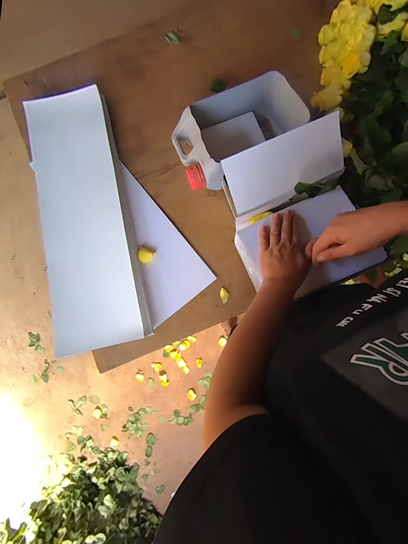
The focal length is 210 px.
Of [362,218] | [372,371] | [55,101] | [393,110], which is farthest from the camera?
[55,101]

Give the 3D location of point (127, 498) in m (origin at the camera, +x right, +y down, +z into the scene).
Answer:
(-0.411, 1.214, 1.128)

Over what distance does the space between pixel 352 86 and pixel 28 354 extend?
1873 mm

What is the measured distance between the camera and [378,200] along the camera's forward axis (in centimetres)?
40.7

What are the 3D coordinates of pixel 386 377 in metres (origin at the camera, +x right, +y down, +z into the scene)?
(0.123, 0.071, 0.141)

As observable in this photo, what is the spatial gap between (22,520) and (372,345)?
6.361ft

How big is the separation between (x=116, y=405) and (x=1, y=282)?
41.79 inches

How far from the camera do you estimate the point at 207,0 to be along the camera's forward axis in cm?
66.6

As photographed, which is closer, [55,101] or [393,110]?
[393,110]

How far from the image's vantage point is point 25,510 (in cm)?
111.2

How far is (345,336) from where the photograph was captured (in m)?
0.187

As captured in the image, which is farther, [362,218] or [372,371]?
[362,218]

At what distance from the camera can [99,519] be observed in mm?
1051

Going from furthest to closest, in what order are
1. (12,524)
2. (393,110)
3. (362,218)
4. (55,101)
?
(12,524)
(55,101)
(393,110)
(362,218)

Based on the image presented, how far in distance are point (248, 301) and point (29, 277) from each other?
4.895 feet

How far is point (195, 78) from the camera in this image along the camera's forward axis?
0.641 m

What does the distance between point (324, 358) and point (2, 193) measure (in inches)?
81.95

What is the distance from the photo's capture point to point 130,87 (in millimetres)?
628

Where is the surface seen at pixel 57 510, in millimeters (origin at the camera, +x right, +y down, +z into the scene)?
(-765, 1248, 1102)

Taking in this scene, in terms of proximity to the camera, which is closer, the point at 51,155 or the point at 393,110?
the point at 393,110

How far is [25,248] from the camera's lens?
1.395 meters

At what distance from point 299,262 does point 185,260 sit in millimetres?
294

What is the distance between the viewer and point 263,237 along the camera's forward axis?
1.261 ft
